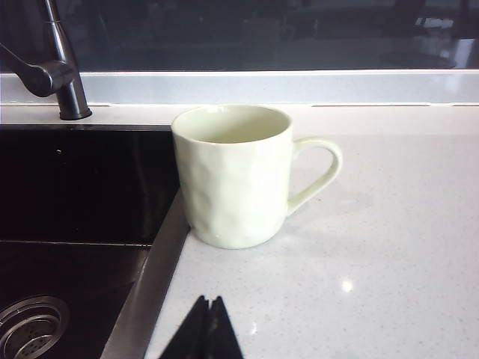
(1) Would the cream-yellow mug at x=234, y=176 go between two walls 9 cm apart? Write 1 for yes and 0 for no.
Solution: 0
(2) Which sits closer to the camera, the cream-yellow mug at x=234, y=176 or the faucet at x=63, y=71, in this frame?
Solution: the cream-yellow mug
